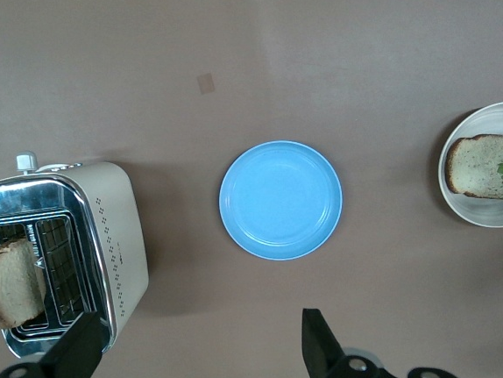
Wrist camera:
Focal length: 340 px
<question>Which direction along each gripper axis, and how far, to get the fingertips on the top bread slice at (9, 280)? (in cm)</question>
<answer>24.6 cm to the left, then 6.7 cm down, then 22.9 cm forward</answer>
